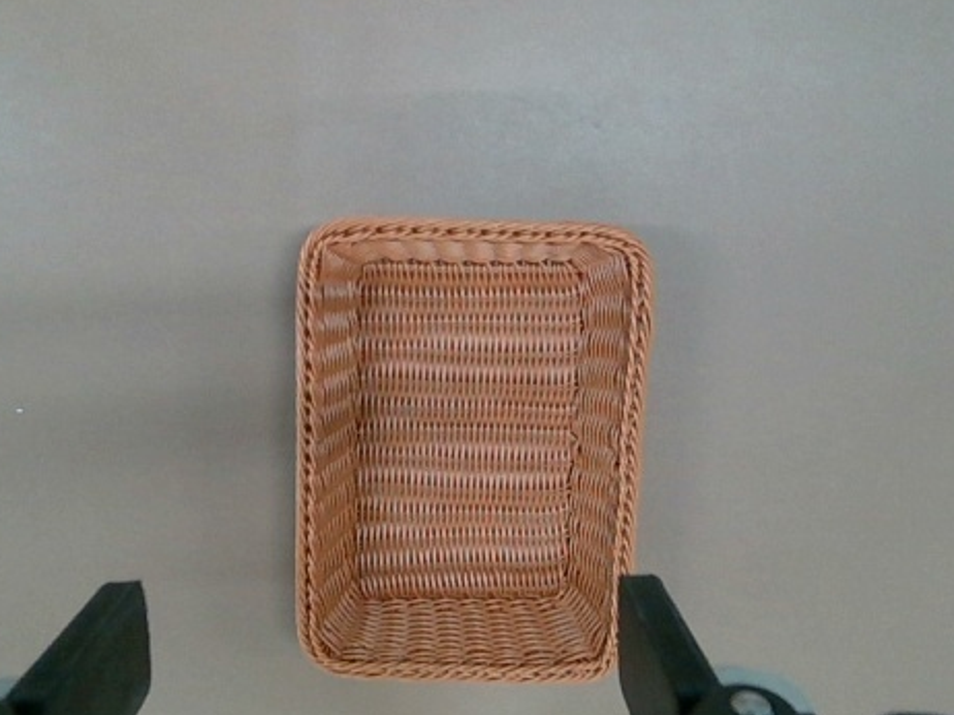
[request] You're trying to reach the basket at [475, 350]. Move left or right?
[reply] Pretty sure it's right.
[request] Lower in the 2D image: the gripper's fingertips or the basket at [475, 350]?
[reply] The gripper's fingertips are lower in the 2D image.
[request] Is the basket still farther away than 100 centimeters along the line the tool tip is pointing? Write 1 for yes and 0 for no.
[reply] 0
